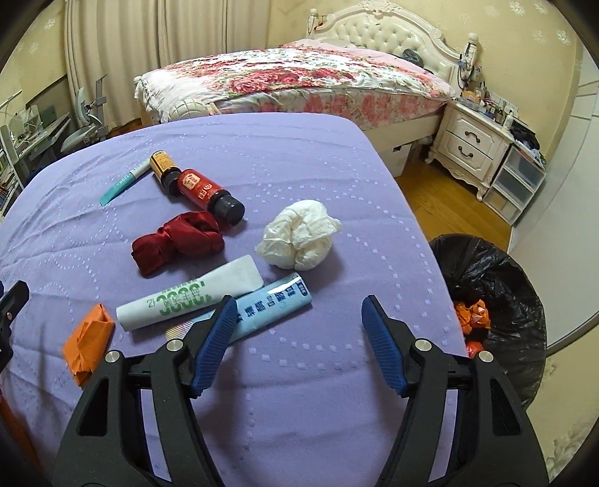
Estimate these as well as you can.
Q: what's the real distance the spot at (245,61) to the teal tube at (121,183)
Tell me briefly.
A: approx 0.928 m
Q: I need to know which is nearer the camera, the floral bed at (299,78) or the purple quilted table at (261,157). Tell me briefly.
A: The purple quilted table is closer.
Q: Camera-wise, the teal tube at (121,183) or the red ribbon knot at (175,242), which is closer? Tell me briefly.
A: The red ribbon knot is closest.
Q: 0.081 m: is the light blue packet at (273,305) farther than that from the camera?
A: Yes
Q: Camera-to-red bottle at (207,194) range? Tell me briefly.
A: Close to 0.161 m.
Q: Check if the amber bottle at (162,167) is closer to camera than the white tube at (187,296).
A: No
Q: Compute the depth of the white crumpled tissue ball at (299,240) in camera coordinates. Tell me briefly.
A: Maybe 0.124 m.
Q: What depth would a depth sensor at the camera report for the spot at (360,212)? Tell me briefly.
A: About 0.183 m from the camera.
